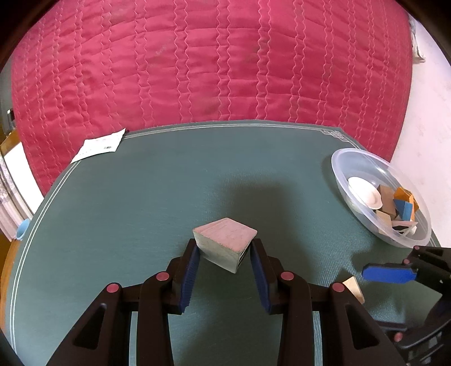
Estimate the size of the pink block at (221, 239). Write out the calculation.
Actual size ≈ 3.2 cm
Endpoints: (197, 226), (244, 252)
Size in pixels = √((244 - 197)² + (252 - 226)²) = 54 px
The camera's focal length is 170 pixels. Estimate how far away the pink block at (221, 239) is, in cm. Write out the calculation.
Depth = focal length · actual size / size in pixels = 170 · 3.2 / 54 = 10.1 cm
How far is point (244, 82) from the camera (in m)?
0.365
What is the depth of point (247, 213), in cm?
19.5
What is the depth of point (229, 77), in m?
0.352
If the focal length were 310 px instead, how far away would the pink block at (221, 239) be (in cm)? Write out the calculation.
Depth = focal length · actual size / size in pixels = 310 · 3.2 / 54 = 18.4 cm
